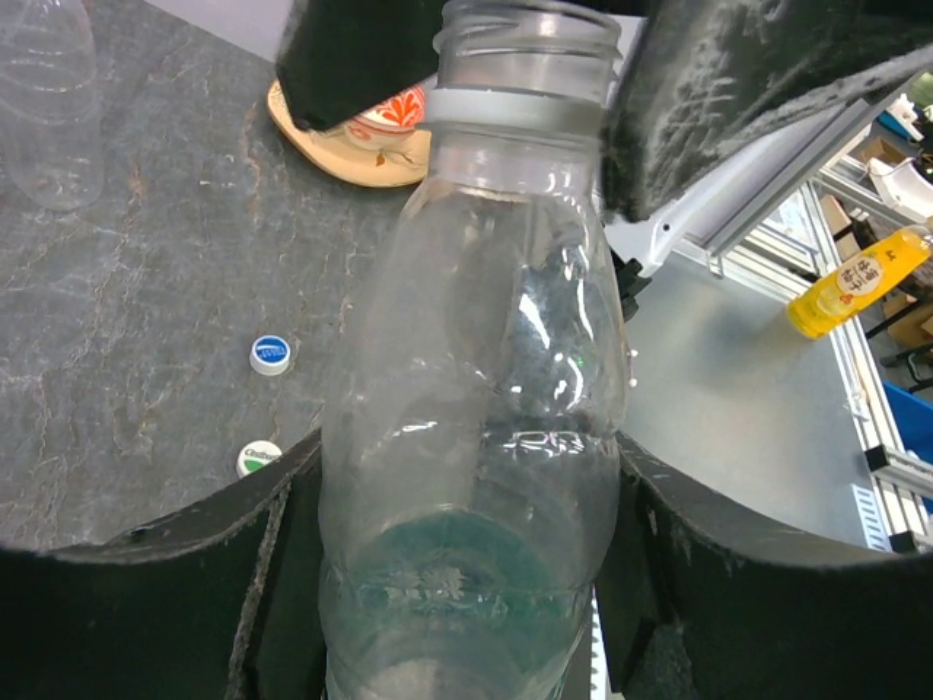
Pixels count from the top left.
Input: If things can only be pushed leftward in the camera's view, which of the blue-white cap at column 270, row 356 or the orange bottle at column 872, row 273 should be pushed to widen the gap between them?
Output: The blue-white cap.
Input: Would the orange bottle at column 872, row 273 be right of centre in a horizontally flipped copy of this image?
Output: No.
